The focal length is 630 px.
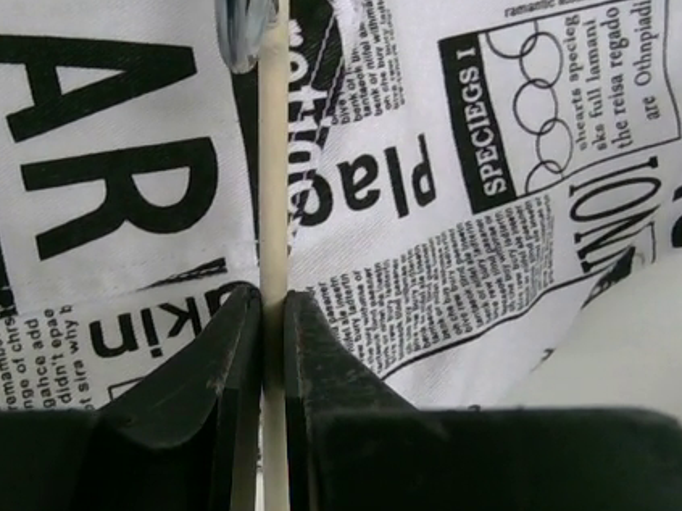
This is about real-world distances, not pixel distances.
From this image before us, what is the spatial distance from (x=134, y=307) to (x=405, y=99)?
0.103 meters

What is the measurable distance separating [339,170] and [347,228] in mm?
18

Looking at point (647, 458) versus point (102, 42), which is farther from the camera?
point (102, 42)

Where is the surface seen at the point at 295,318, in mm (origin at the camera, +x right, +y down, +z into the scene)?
(-9, 12, 118)

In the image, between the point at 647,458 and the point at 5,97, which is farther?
the point at 5,97

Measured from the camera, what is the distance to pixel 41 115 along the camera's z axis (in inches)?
6.30

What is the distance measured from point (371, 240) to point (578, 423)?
16.7 cm

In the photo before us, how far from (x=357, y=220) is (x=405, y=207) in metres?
0.017

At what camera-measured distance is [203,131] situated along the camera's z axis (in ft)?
0.575

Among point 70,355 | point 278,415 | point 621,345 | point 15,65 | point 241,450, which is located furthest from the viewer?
point 621,345

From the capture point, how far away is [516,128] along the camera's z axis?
0.210m

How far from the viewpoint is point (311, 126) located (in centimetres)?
18.5

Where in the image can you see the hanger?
[273, 158]

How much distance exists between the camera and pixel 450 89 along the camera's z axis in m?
0.199

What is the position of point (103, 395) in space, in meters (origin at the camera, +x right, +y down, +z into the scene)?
(-0.071, 0.042, 0.186)

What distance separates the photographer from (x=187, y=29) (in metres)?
0.166

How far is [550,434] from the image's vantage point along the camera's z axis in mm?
34

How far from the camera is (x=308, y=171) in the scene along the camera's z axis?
0.189m
